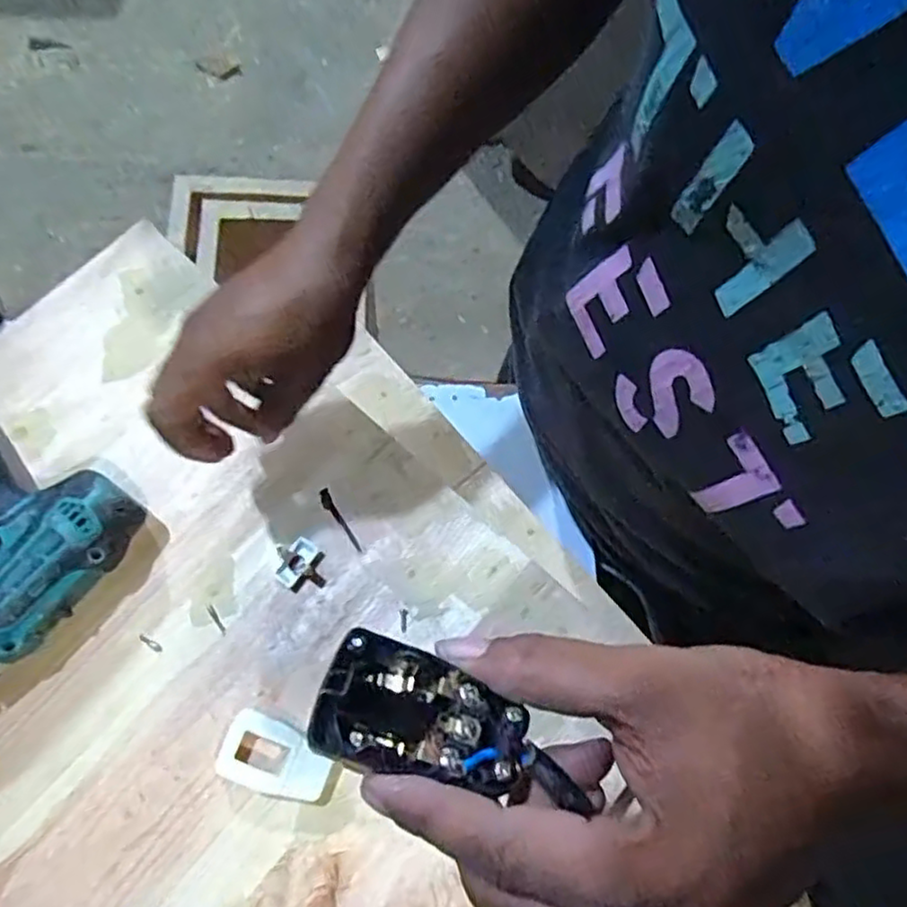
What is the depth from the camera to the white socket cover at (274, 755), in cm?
41.2
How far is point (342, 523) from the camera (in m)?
0.459
